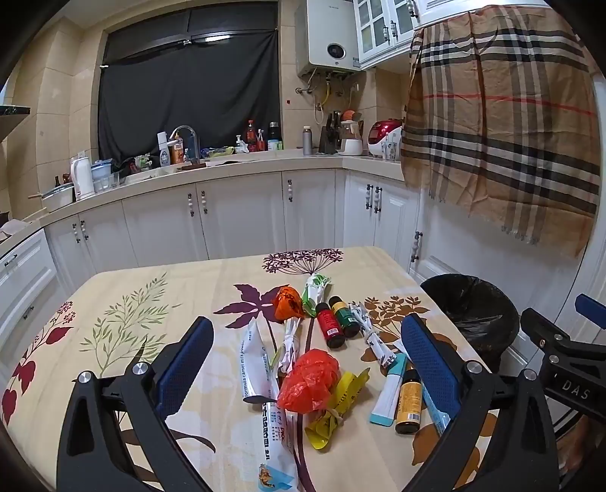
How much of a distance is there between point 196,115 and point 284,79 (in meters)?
0.70

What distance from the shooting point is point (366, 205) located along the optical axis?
1.03 metres

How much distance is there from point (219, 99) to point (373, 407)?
1861 millimetres

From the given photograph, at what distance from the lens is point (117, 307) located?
32.6cm

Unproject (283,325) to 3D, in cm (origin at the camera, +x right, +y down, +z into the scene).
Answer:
(-3.2, 9.8, 30.7)

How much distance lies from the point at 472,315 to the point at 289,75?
1811 mm

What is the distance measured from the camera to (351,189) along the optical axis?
3.903ft

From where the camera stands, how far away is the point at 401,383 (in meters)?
0.20

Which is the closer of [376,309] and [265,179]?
[376,309]

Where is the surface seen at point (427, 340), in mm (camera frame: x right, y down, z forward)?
(52, 37, 85)

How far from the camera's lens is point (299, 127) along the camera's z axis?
1.54 meters

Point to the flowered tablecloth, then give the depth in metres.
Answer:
[125,303], 0.339 metres

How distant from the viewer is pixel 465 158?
1.490ft

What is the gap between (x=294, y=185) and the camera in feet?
3.84

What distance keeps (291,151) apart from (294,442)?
1.70 m

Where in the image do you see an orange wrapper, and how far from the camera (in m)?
[288, 303], 0.302 m

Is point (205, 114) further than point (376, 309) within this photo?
Yes

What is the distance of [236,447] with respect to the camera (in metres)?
0.15

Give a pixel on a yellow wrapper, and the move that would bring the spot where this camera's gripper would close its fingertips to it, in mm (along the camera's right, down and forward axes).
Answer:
(333,409), offset (25, 106, 45)

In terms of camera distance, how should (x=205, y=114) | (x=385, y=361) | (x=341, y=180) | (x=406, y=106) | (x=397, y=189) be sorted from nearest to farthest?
(x=385, y=361)
(x=406, y=106)
(x=397, y=189)
(x=341, y=180)
(x=205, y=114)
